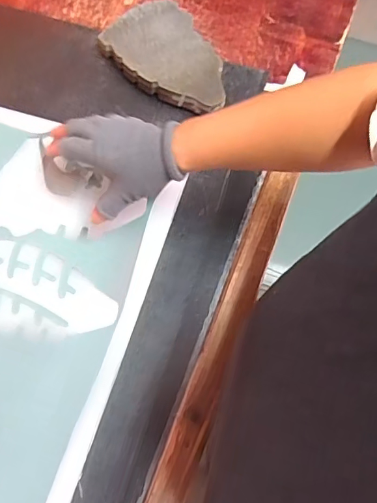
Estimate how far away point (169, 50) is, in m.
0.569
